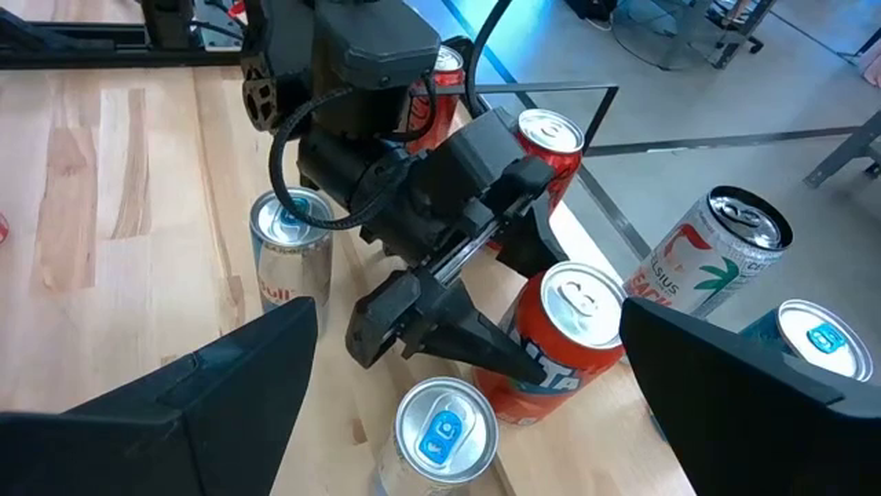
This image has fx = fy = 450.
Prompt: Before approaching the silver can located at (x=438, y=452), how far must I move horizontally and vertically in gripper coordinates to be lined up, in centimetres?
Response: Left by 1.0 centimetres, down by 11.2 centimetres.

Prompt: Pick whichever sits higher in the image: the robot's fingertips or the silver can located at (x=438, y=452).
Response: The robot's fingertips.

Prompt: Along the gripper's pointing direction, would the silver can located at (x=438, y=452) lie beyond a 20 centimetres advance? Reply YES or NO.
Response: NO.

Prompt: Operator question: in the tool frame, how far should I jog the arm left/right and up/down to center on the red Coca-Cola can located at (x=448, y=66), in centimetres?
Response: Right by 0.1 centimetres, up by 6.5 centimetres.

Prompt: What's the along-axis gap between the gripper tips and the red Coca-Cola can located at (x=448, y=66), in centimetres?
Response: 41.2 centimetres.

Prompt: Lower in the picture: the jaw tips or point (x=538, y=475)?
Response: Point (x=538, y=475).

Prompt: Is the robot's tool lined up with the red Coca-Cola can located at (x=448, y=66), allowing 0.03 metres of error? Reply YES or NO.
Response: NO.

